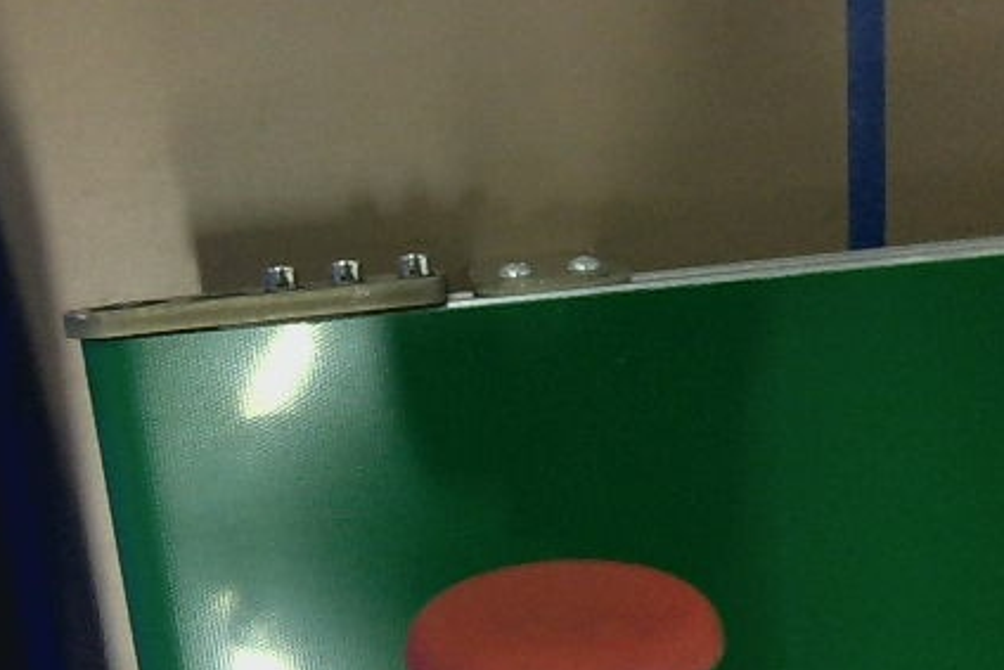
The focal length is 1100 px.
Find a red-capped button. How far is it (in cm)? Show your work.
Location: (564, 649)
Edge pixels: (408, 649), (721, 649)
Apparent size = 721 - 408 = 313 px
Real size ~ 4.3 cm
Distance from the camera = focal length * real size / apparent size = 1100 * 4.3 / 313 = 15.1 cm
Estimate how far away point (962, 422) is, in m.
0.234
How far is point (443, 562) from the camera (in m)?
0.239
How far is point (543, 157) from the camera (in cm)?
28.6
